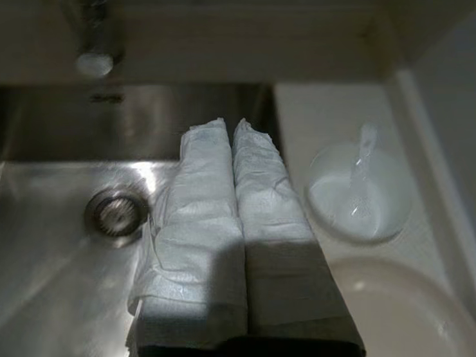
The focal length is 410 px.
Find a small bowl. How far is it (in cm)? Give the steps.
Position in the image: (330, 169)
Edges: (307, 183), (411, 205)
Size in pixels = √((411 − 307)² + (205 − 183)²) = 106 px
Actual size ≈ 12.4 cm
Distance from the camera = focal length × actual size ÷ size in pixels = 410 × 12.4 ÷ 106 = 48.0 cm
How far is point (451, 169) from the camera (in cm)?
47.6
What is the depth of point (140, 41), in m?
0.65
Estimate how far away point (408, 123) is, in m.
0.52
